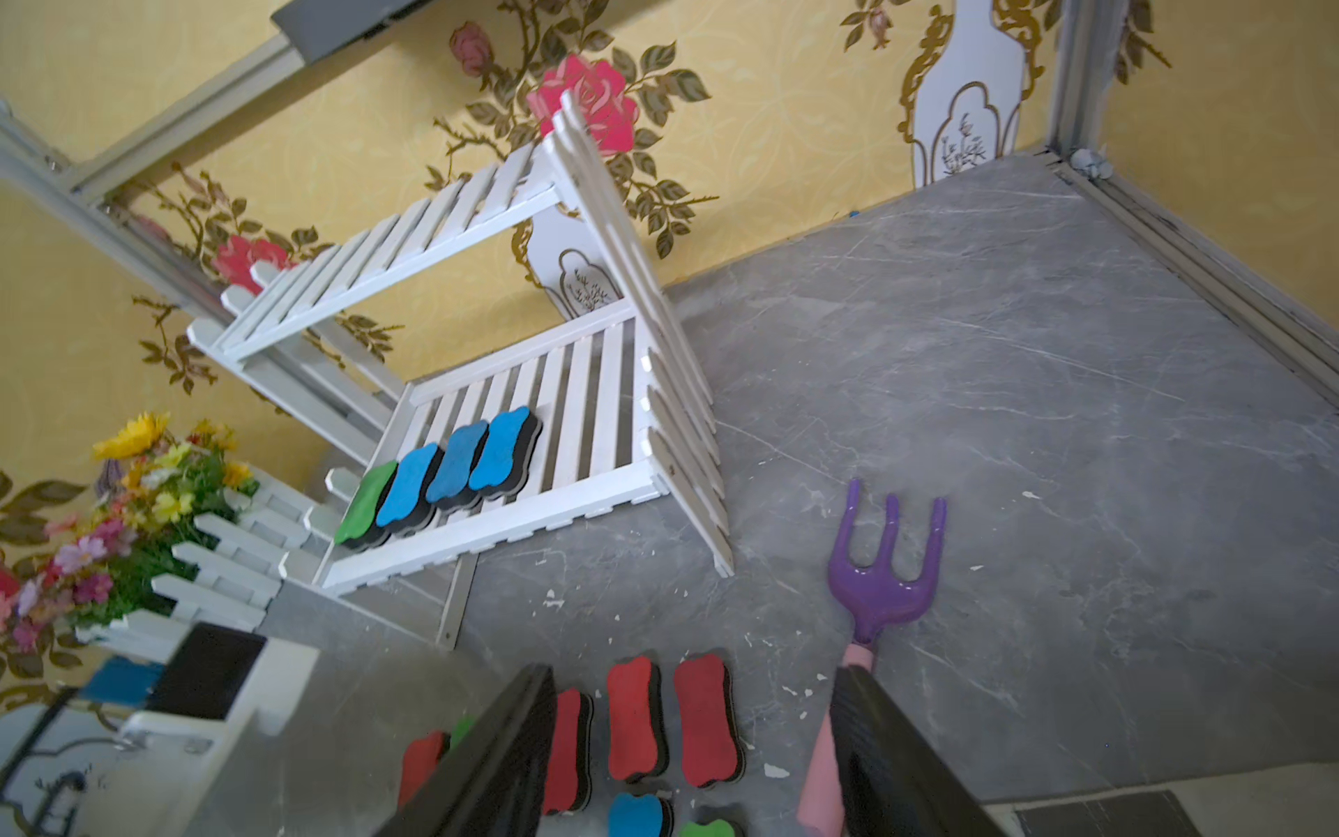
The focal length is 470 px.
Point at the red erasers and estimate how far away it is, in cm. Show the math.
Location: (703, 720)
Edge pixels: (682, 725), (734, 715)
Size in pixels = √((734 − 682)² + (725 − 715)²) = 53 px
True size ≈ 3.6 cm
Depth = focal length × true size ÷ size in pixels = 470 × 3.6 ÷ 53 = 31.9 cm
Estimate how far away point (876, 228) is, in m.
0.593
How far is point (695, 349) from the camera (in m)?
0.567
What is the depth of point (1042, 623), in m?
0.295
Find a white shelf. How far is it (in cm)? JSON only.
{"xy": [405, 246], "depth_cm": 30.5}
